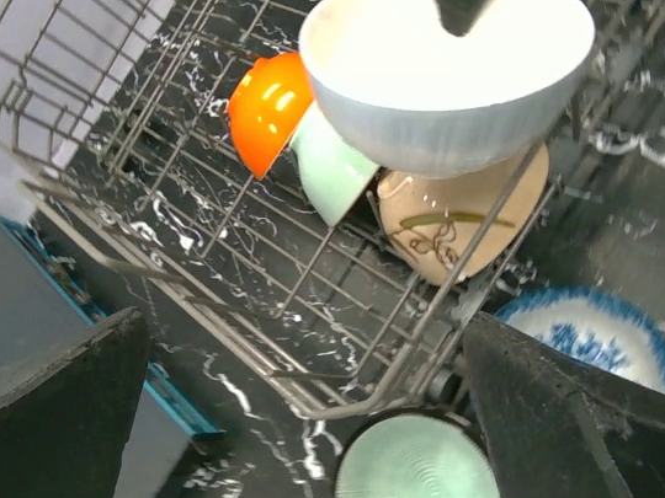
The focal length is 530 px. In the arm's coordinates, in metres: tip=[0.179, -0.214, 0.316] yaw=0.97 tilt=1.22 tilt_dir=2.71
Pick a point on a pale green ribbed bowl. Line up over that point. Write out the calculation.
Pale green ribbed bowl: at (415, 491)
Spot straight below the gripper: (470, 390)
Offset right in the picture: about -0.035 m
Offset up in the picture: about -0.070 m
Picture right, in the arm's axes = (cos(yaw), sin(yaw)) = (cos(0.97), sin(0.97)) = (0.565, 0.825)
Picture up, in the arm's axes = (-sin(yaw), cos(yaw)) = (-0.825, 0.565)
Move = offset right * picture right + offset up * picture up = -0.035 * (0.565, 0.825) + (-0.070) * (-0.825, 0.565) = (0.038, -0.068) m
Target = tip + move = (0.179, -0.214) + (0.038, -0.068) = (0.217, -0.282) m
Length of the move = sqrt(0.038^2 + (-0.068)^2) = 0.078 m
Lined up already (within 0.02 m)? 0.078 >= 0.02, so no
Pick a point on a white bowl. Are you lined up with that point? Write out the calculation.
White bowl: at (440, 130)
Spot straight below the gripper: (470, 390)
Offset right in the picture: about 0.035 m (measured in the arm's xy plane; from this camera angle, the point appears left of the landing spot)
Offset up in the picture: about 0.075 m
Picture right, in the arm's axes = (cos(yaw), sin(yaw)) = (cos(0.97), sin(0.97)) = (0.565, 0.825)
Picture up, in the arm's axes = (-sin(yaw), cos(yaw)) = (-0.825, 0.565)
Move = offset right * picture right + offset up * picture up = 0.035 * (0.565, 0.825) + 0.075 * (-0.825, 0.565) = (-0.042, 0.071) m
Target = tip + move = (0.179, -0.214) + (-0.042, 0.071) = (0.137, -0.143) m
Length of the move = sqrt((-0.042)^2 + 0.071^2) = 0.082 m
Lined up (within 0.02 m)? 0.082 >= 0.02, so no
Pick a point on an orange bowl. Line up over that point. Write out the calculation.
Orange bowl: at (270, 101)
Spot straight below the gripper: (470, 390)
Offset right in the picture: about -0.114 m
Offset up in the picture: about 0.213 m
Picture right, in the arm's axes = (cos(yaw), sin(yaw)) = (cos(0.97), sin(0.97)) = (0.565, 0.825)
Picture up, in the arm's axes = (-sin(yaw), cos(yaw)) = (-0.825, 0.565)
Move = offset right * picture right + offset up * picture up = -0.114 * (0.565, 0.825) + 0.213 * (-0.825, 0.565) = (-0.240, 0.026) m
Target = tip + move = (0.179, -0.214) + (-0.240, 0.026) = (-0.061, -0.188) m
Length of the move = sqrt((-0.240)^2 + 0.026^2) = 0.241 m
Lined up already (within 0.02 m)? 0.241 >= 0.02, so no
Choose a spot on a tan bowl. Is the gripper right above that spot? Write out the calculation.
Tan bowl: at (432, 208)
Spot straight below the gripper: (470, 390)
Offset right in the picture: about 0.009 m (measured in the arm's xy plane; from this camera angle, the point appears left of the landing spot)
Offset up in the picture: about 0.093 m
Picture right, in the arm's axes = (cos(yaw), sin(yaw)) = (cos(0.97), sin(0.97)) = (0.565, 0.825)
Picture up, in the arm's axes = (-sin(yaw), cos(yaw)) = (-0.825, 0.565)
Move = offset right * picture right + offset up * picture up = 0.009 * (0.565, 0.825) + 0.093 * (-0.825, 0.565) = (-0.072, 0.060) m
Target = tip + move = (0.179, -0.214) + (-0.072, 0.060) = (0.107, -0.154) m
Length of the move = sqrt((-0.072)^2 + 0.060^2) = 0.094 m
Lined up (within 0.02 m)? 0.094 >= 0.02, so no
